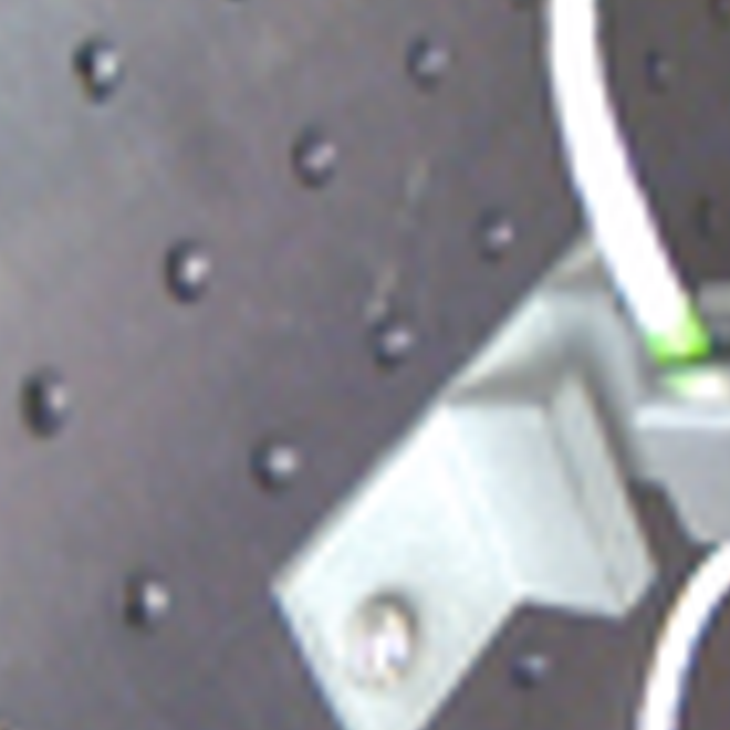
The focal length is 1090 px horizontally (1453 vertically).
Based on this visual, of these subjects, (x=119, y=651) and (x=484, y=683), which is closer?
(x=119, y=651)

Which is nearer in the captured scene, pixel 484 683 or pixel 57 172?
pixel 57 172

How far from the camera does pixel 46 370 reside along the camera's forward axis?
0.468ft

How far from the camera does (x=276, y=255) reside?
0.161m

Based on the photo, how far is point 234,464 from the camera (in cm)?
15.7

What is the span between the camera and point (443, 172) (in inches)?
6.97

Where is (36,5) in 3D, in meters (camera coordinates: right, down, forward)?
(-0.045, -0.037, 0.143)

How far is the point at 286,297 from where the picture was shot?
0.162 metres

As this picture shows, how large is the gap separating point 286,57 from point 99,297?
40 millimetres

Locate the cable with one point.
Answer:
(578, 67)

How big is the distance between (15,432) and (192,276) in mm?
30

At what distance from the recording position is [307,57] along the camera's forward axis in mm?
165

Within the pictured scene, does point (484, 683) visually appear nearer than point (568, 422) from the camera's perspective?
No

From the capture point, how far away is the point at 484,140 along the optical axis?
0.182m

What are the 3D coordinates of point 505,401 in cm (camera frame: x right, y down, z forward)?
(2.1, 0.4, 16.0)

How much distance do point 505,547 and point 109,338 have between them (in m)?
0.069

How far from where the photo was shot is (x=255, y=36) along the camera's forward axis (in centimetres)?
16.0

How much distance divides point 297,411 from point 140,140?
3.8 centimetres
